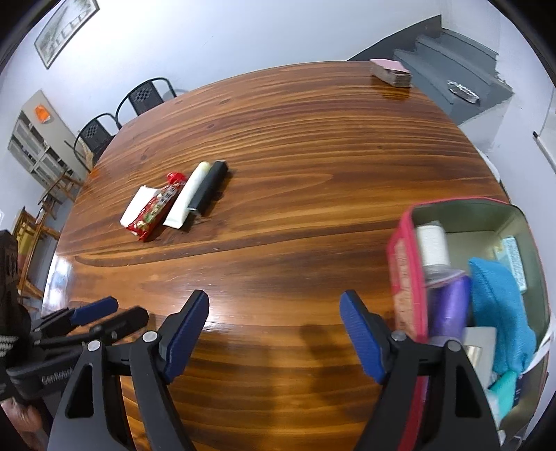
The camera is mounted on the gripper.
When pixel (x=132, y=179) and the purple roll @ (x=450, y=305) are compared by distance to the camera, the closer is the purple roll @ (x=450, y=305).
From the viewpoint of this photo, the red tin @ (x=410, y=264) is 0.13 m away.
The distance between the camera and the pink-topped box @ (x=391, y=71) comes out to 0.31 m.
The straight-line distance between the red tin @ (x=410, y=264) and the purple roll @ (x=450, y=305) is 0.05 m.
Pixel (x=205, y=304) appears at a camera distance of 0.11 m.
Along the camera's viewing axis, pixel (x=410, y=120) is 0.28 m out.
